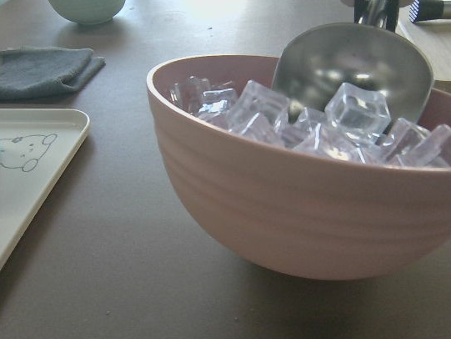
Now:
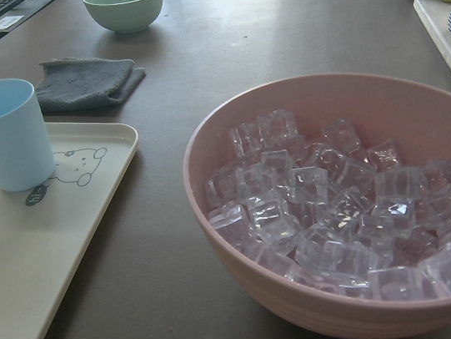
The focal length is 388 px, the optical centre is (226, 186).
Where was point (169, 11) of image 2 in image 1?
[135, 4]
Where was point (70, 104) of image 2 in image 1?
[22, 91]
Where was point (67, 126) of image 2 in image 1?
[16, 112]
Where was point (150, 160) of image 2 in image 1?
[101, 146]
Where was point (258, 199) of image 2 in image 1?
moved
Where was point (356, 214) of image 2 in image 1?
moved
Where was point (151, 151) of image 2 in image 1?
[103, 137]
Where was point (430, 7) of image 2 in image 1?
hidden
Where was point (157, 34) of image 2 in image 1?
[121, 26]
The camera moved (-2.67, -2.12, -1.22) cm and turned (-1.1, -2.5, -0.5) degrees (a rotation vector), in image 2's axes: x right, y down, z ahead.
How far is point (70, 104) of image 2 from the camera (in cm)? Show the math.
Same point in image 1: (22, 91)
Lens distortion: small
Without the rotation = (22, 91) rotated by (1.1, 2.5, 0.5) degrees = (43, 84)
Disparity in x = 43 − 70 = -27 px
Pixels from centre = 43 − 226 = -183 px
Depth = (focal length × move right − pixels from centre × move ahead) / disparity = (388 × (-2.67) − (-183) × (-1.22)) / (-27) = (-1035.96 − 223.26) / (-27) = -1259.22 / (-27) = 46.6 cm
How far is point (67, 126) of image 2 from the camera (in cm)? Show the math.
Same point in image 1: (16, 112)
Lens distortion: small
Without the rotation = (16, 112) rotated by (1.1, 2.5, 0.5) degrees = (37, 104)
Disparity in x = 37 − 67 = -30 px
Pixels from centre = 37 − 226 = -189 px
Depth = (focal length × move right − pixels from centre × move ahead) / disparity = (388 × (-2.67) − (-189) × (-1.22)) / (-30) = (-1035.96 − 230.58) / (-30) = -1266.54 / (-30) = 42.2 cm
